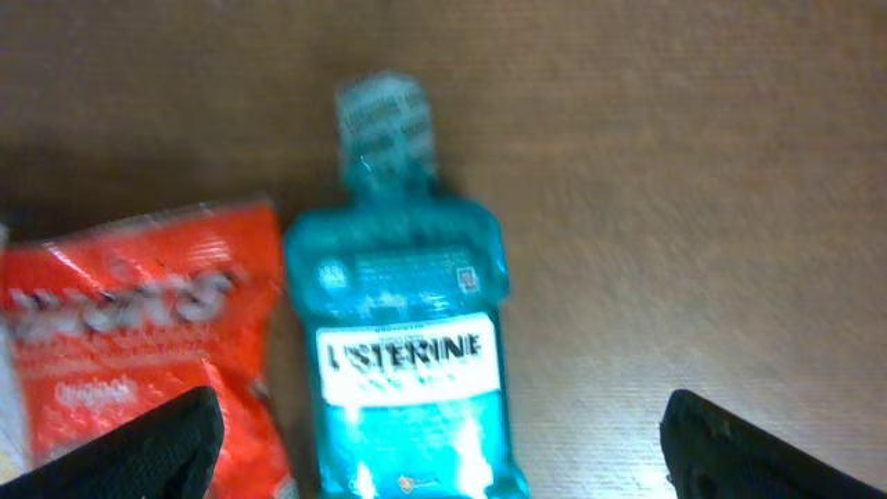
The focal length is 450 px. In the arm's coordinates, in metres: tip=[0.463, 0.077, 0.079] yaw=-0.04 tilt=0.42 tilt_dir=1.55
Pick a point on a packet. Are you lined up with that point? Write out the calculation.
Packet: pixel (140, 298)
Going straight down, the gripper lands at: (441, 357)
Error right in the picture ≈ -0.103 m
Error up in the picture ≈ 0.017 m
Picture right, in the arm's axes = (cos(yaw), sin(yaw)) = (cos(-0.04), sin(-0.04)) = (0.999, -0.040)
Picture up, in the arm's axes = (-sin(yaw), cos(yaw)) = (0.040, 0.999)
Move = error right · picture right + error up · picture up = -0.103 · (0.999, -0.040) + 0.017 · (0.040, 0.999) = (-0.102, 0.021) m
Goal = tip + move = (0.463, 0.077) + (-0.102, 0.021) = (0.361, 0.098) m
Distance to move = √((-0.102)² + 0.021²) = 0.104 m
Lined up (within 0.02 m)? 0.104 ≥ 0.02, so no
